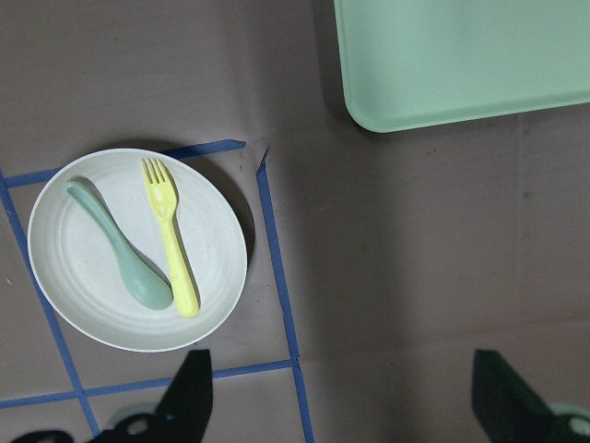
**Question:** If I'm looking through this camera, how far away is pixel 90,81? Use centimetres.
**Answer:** 37.7 cm

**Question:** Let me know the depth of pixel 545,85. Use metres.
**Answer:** 0.383 m

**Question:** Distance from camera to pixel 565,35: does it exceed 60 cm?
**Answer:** no

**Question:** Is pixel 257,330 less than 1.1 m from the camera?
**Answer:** yes

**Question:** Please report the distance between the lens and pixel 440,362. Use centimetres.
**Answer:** 46.7 cm

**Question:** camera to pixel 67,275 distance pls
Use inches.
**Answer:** 16.6 in

